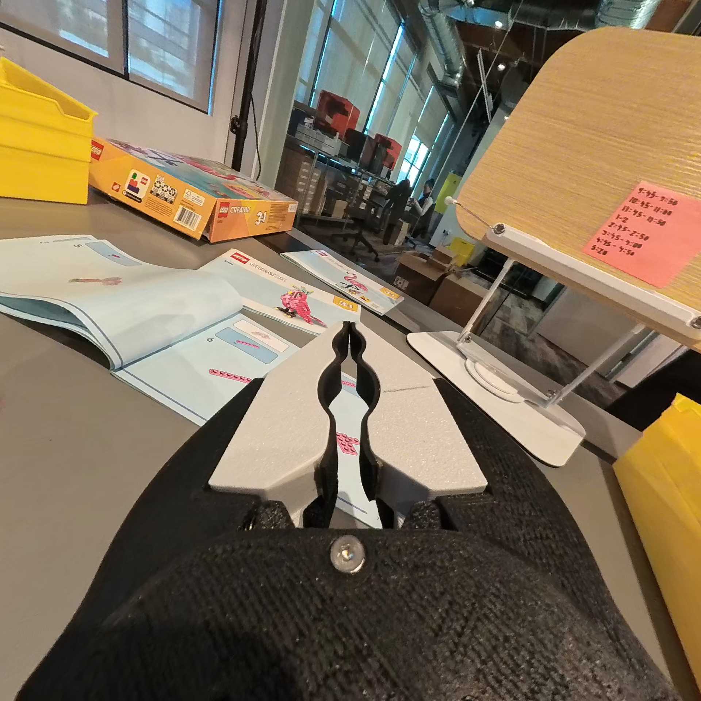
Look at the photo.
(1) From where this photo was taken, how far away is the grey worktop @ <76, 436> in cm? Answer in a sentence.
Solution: The grey worktop @ <76, 436> is at a depth of 15cm.
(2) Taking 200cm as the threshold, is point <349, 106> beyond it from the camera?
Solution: Yep.
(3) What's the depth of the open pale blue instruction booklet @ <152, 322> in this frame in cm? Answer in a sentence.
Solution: The z-distance from the camera to the open pale blue instruction booklet @ <152, 322> is 21cm.
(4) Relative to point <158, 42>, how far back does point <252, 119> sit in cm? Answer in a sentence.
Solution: The depth gap between point <158, 42> and the farther point <252, 119> is 57cm.
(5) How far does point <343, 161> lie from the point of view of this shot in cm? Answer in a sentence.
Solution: From where the picture was taken, point <343, 161> is about 378cm away.
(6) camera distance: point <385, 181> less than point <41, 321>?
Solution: Nope.
